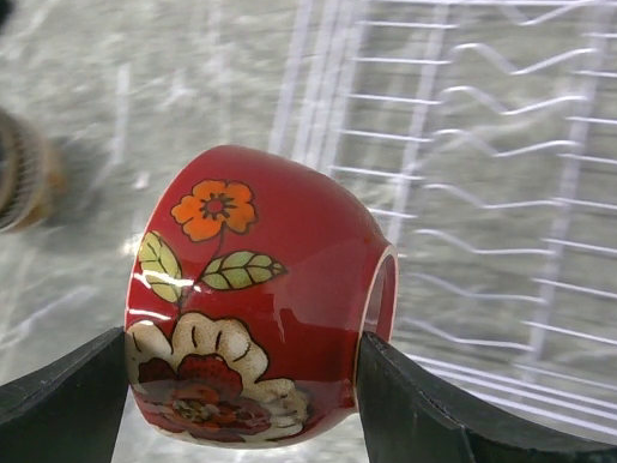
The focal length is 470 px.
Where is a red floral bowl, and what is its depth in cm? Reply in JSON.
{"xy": [264, 272], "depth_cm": 13.2}
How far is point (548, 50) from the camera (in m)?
0.355
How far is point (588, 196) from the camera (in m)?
0.341
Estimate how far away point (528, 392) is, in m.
0.344
